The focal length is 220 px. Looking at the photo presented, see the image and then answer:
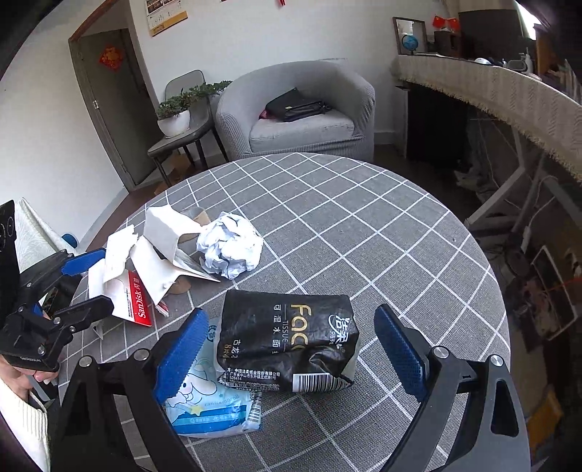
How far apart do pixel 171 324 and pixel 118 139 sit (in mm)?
2533

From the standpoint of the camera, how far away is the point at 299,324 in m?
0.108

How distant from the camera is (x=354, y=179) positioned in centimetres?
24.1

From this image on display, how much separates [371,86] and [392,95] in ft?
2.008

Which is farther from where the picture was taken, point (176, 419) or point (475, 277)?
point (475, 277)

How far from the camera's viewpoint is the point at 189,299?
0.168 m

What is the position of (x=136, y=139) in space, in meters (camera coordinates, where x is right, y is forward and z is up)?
(-1.728, 1.865, 1.184)

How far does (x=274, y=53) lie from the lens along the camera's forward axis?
3.367 ft

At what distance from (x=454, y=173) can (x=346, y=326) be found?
4.783 feet

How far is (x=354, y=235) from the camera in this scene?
18.2 cm

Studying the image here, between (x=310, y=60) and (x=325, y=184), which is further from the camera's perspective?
(x=310, y=60)

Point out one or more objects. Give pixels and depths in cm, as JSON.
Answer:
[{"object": "black tissue pack", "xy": [287, 344], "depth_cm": 10.0}, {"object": "blue cartoon pack", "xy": [211, 403], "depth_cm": 9.5}]

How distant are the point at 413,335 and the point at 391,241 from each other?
4.19 inches

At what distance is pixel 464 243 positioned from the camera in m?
0.149

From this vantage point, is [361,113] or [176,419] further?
[361,113]

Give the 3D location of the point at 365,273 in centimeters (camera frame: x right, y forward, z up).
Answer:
(5.4, 15.5, -2.1)

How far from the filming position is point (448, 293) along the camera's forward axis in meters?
0.126

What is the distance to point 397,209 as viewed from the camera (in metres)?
0.194
